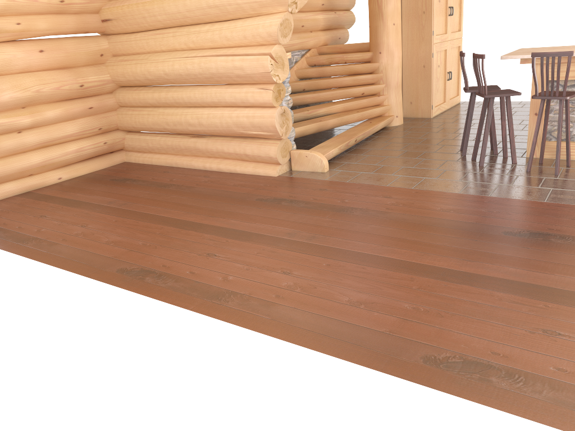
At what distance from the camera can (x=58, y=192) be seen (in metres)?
6.76

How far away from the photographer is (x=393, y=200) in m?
5.25

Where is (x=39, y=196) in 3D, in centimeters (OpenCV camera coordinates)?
(-333, -26, 666)

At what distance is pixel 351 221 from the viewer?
479 cm

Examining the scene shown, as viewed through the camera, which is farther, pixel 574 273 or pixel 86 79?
pixel 86 79

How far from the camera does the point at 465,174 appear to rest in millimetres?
5876

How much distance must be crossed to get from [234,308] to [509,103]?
4346 millimetres

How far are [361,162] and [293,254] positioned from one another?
2.97 meters

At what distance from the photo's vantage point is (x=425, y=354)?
2.79m

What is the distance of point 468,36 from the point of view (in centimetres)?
1257

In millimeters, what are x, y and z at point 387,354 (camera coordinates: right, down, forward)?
(565, 788, 2824)

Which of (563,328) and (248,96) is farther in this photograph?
(248,96)

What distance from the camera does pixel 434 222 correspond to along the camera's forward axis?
4.58 meters

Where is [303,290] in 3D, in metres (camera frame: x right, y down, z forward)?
(0.12, 0.54, 3.60)

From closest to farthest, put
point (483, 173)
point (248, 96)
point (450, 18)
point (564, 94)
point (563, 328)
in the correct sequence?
point (563, 328) < point (564, 94) < point (483, 173) < point (248, 96) < point (450, 18)

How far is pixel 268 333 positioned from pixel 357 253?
1.26m

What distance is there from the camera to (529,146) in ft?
20.5

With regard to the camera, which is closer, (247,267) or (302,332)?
(302,332)

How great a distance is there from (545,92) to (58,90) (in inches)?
248

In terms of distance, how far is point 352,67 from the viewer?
28.4 feet

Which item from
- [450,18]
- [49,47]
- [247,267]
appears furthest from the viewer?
[450,18]

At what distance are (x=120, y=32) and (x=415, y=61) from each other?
203 inches

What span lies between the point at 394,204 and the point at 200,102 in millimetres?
3250
